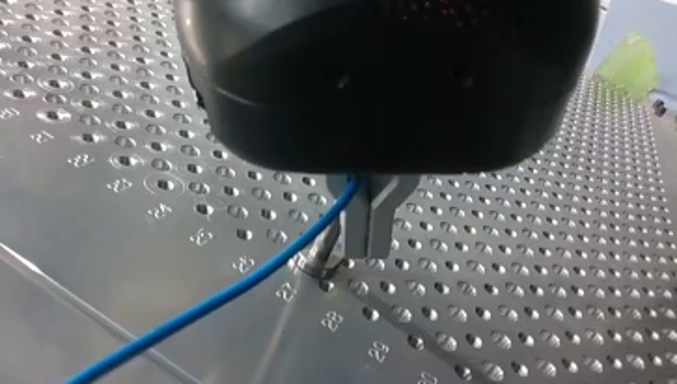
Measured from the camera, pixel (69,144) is 23.4 centimetres away.
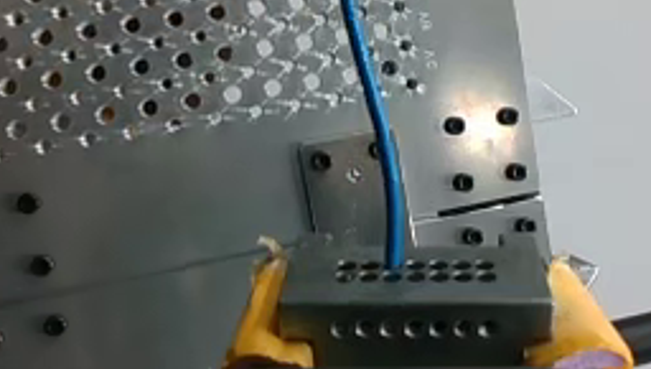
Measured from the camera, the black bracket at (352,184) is 38.8 centimetres away.
